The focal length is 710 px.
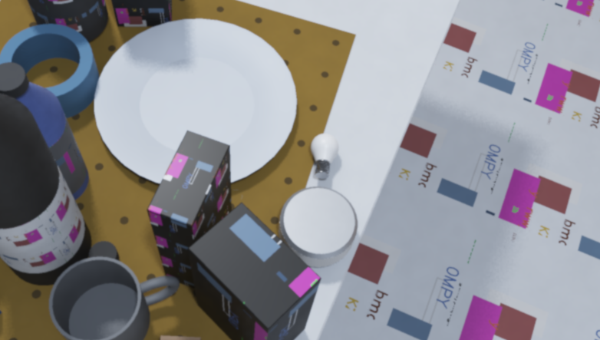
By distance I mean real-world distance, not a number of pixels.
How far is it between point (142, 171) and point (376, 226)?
77.0cm

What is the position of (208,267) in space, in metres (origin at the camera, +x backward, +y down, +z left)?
(-0.593, 0.081, 0.076)

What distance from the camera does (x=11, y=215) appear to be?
59.1cm

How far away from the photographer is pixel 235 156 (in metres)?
0.822

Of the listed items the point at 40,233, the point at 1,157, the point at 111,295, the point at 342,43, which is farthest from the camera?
the point at 342,43

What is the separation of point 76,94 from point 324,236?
32.7 centimetres

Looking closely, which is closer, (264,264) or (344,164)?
(264,264)

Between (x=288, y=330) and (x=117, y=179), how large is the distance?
0.281 m

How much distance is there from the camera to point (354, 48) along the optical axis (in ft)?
3.018

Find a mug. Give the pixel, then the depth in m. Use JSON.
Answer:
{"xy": [105, 306], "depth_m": 0.737}

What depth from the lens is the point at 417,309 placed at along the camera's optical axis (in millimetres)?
1405

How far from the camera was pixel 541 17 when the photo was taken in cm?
177.6

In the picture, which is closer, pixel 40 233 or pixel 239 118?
pixel 40 233

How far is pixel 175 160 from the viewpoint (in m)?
0.622

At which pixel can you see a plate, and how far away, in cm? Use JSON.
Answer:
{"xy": [195, 95], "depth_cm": 86.3}

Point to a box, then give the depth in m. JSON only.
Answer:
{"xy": [190, 201], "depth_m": 0.605}

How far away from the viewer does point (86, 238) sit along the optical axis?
74.5cm

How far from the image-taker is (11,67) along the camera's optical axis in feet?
2.057

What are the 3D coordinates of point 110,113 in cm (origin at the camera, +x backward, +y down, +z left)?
(-83.1, -6.5, 22.1)

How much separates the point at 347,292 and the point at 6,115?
0.970m
